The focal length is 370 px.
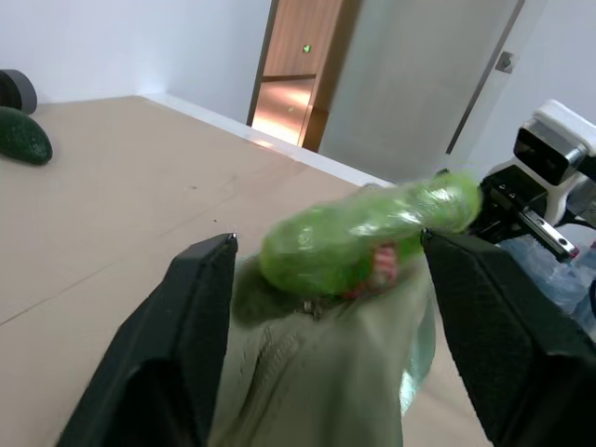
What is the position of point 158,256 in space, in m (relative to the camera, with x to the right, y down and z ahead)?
(-0.134, 0.030, 0.351)

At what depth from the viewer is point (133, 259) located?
0.337m

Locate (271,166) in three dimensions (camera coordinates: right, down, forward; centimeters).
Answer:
(-4.8, -10.4, 64.5)

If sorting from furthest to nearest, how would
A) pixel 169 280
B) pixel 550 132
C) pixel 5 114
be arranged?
pixel 5 114 > pixel 550 132 > pixel 169 280

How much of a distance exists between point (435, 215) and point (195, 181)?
0.424 meters

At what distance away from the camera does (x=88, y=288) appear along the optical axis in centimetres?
29.3

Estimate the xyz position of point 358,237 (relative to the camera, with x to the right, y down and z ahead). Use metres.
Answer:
(0.021, 0.004, 0.126)

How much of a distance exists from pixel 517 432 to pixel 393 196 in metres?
0.087

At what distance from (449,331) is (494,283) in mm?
23

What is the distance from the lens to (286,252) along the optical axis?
0.406 feet

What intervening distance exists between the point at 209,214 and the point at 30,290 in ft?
0.668

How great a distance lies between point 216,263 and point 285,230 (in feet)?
0.164

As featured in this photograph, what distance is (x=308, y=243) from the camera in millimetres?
124

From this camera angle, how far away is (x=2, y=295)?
26.6cm

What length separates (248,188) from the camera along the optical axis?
53.6 cm

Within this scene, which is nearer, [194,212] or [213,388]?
[213,388]

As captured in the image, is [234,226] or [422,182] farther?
[234,226]

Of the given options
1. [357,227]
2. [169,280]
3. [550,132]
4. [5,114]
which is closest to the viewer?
[169,280]

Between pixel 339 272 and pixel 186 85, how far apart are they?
2.999 feet

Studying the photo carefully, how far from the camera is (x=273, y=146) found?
74.9cm

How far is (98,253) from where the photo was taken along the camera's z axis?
33.0cm

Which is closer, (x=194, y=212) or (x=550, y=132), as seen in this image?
(x=550, y=132)

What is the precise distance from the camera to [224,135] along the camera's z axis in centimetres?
72.5
